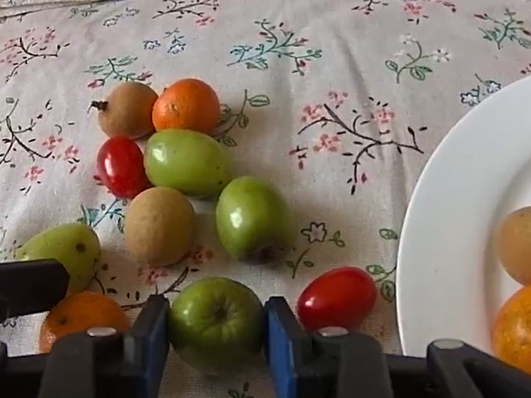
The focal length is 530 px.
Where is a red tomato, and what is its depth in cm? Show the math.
Pixel: (341, 297)
Edge pixels: (298, 300), (376, 296)
Span in pixels = sqrt((376 - 298)**2 + (300 - 296)**2) = 78 px
True span ~ 2.6 cm
Distance = focal length * true span / span in pixels = 530 * 2.6 / 78 = 17.7 cm
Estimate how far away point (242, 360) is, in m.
0.13
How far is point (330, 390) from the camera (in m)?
0.10
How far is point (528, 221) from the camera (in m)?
0.15
